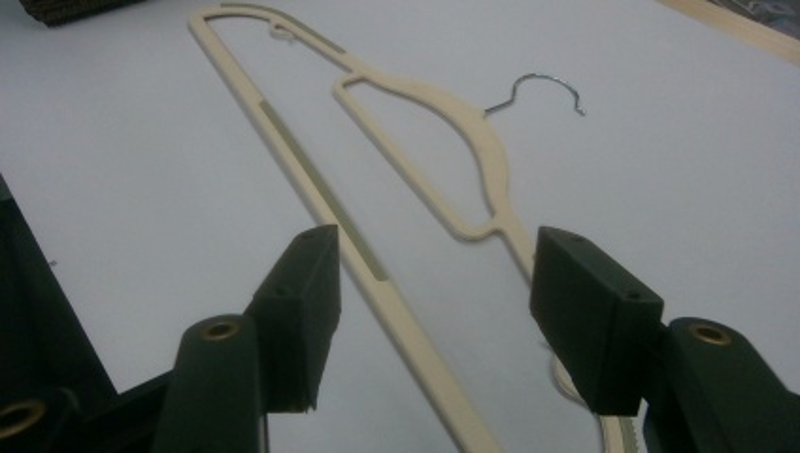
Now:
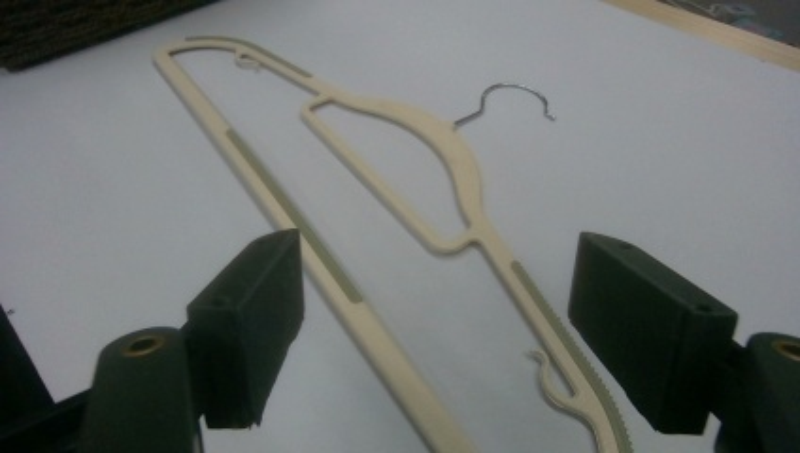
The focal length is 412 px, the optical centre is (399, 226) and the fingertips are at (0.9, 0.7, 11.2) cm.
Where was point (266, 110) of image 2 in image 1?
[299, 84]
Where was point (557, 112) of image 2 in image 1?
[587, 107]
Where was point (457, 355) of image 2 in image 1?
[475, 339]
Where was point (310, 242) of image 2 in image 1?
[342, 225]
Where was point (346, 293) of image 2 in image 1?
[372, 271]
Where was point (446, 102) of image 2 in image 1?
[476, 88]
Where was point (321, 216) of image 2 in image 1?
[350, 193]
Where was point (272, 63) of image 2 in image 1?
[306, 36]
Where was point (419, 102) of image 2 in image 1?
[451, 87]
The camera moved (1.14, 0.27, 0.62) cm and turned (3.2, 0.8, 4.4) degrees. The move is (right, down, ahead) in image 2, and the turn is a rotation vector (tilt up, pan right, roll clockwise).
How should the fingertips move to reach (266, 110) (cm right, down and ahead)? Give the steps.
Match in image 1: (299, 84)
Lens distortion: small
With the camera's turn undone = (299, 84) rotated by (-3.2, -0.8, -4.4) degrees = (285, 117)
Shift in x = 285 - 266 = 19 px
Pixels from centre = 285 - 399 = -114 px
Depth = (focal length × move right - pixels from centre × move ahead) / shift = (412 × 1.14 - (-114) × 0.62) / 19 = (469.68 - (-70.68)) / 19 = 540.36 / 19 = 28.4 cm
Right of the camera = (x - centre x) × depth / focal length = (266 - 399) × 28.4 / 412 = -9.2 cm
Down from the camera = (y - centre y) × depth / focal length = (110 - 226) × 28.4 / 412 = -8.0 cm
Offset = (right, down, depth) - fingertips = (-9.2, -8.0, 28.4) - (0.9, 0.7, 11.2) = (-10.1, -8.7, 17.2) cm
Between the fingers? no
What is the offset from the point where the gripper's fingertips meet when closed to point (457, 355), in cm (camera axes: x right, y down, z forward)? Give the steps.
Match in image 1: (475, 339)
Lens distortion: small
With the camera's turn undone = (475, 339) rotated by (-3.2, -0.8, -4.4) degrees = (480, 358)
Shift in x = 480 - 457 = 23 px
Pixels from centre = 480 - 399 = 81 px
Depth = (focal length × move right - pixels from centre × move ahead) / shift = (412 × 1.14 - 81 × 0.62) / 23 = (469.68 - 50.22) / 23 = 419.46 / 23 = 18.2 cm
Right of the camera = (x - centre x) × depth / focal length = (457 - 399) × 18.2 / 412 = 2.6 cm
Down from the camera = (y - centre y) × depth / focal length = (355 - 226) × 18.2 / 412 = 5.7 cm
Offset = (right, down, depth) - fingertips = (2.6, 5.7, 18.2) - (0.9, 0.7, 11.2) = (1.7, 5.0, 7.0) cm
Between the fingers? no
